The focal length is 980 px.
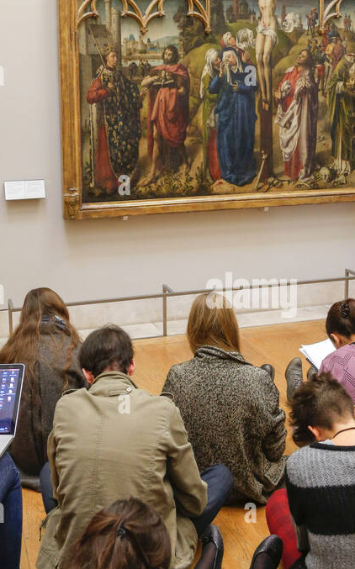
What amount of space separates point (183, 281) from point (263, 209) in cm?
117

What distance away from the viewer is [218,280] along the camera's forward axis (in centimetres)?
1043

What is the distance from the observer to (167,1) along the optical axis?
9625 mm

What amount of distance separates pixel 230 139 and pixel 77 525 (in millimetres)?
6215

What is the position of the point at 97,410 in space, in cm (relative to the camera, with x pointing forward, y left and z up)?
(455, 37, -59)

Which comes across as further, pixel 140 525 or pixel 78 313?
pixel 78 313

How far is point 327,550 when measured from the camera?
4140mm

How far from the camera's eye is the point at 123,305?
32.9 feet

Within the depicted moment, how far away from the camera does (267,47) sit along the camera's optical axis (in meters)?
10.0

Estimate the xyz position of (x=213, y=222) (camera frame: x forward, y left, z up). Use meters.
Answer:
(10.31, -0.38, 0.65)

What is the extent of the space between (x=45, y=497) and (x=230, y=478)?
1.04m

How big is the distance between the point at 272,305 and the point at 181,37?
9.80 feet

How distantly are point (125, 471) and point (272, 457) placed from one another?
1.67m

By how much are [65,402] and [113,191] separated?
207 inches

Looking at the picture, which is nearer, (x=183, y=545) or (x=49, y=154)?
(x=183, y=545)

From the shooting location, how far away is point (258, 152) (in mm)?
10237

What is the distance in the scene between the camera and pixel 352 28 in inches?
407

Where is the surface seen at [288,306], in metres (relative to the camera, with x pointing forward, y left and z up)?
(10.69, -1.23, -0.24)

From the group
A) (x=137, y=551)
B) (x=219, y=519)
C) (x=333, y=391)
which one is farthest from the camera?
(x=219, y=519)

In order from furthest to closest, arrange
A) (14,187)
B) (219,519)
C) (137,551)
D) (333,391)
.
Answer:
(14,187)
(219,519)
(333,391)
(137,551)

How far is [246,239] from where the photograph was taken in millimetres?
10474

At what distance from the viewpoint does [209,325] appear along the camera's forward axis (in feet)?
18.9

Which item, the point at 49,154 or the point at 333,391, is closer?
the point at 333,391
